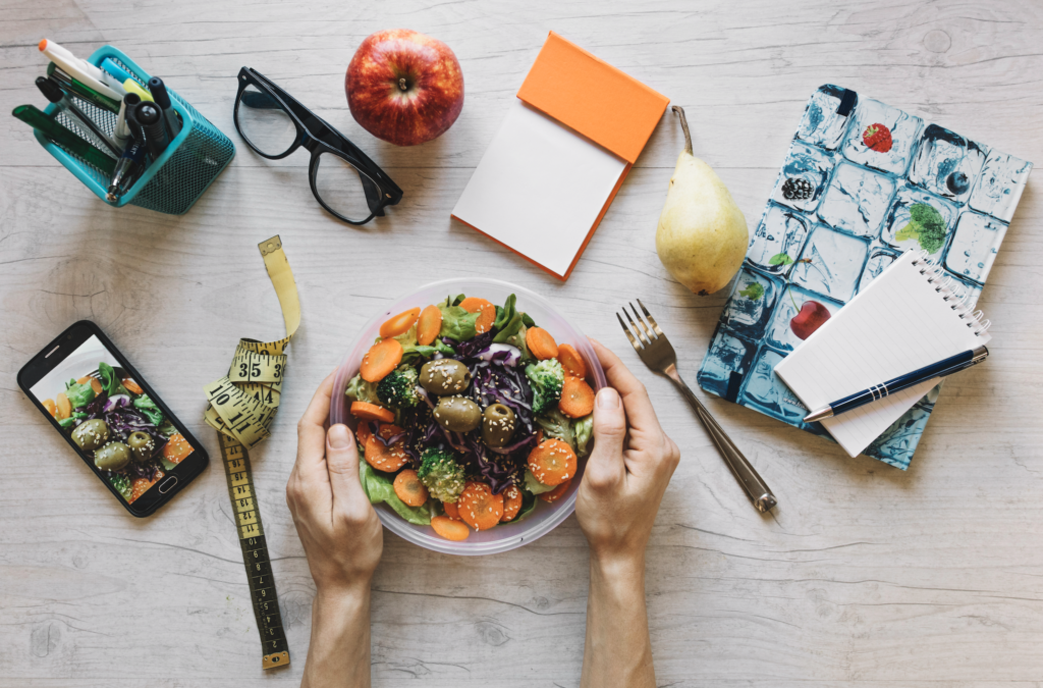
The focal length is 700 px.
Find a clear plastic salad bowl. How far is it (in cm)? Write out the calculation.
Location: (545, 320)
Opposite edges: (461, 281), (486, 552)
Span in the image = sqrt((486 - 461)^2 + (552 - 281)^2) = 272 px
True span: about 19.5 cm
Depth = focal length * true span / span in the image = 700 * 19.5 / 272 = 50.2 cm
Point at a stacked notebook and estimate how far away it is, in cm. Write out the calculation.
Location: (855, 242)
Opposite edges: (748, 404), (942, 128)
Span in the image = sqrt((942 - 748)^2 + (404 - 128)^2) = 337 px
True span: about 24.6 cm
Depth = focal length * true span / span in the image = 700 * 24.6 / 337 = 51.1 cm
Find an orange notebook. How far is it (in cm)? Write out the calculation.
Location: (559, 157)
Opposite edges: (509, 247), (609, 65)
Span in the image = sqrt((609 - 509)^2 + (247 - 65)^2) = 208 px
True span: about 15.4 cm
Depth = focal length * true span / span in the image = 700 * 15.4 / 208 = 51.8 cm
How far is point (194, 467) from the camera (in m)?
0.53
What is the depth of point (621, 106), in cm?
51.6
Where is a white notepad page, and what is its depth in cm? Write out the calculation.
Location: (877, 351)
Opposite edges: (809, 412), (938, 293)
Span in the image = sqrt((938 - 809)^2 + (412 - 293)^2) = 176 px
True span: about 12.6 cm
Depth = focal length * true span / span in the image = 700 * 12.6 / 176 = 50.1 cm
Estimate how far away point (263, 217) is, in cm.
53.0
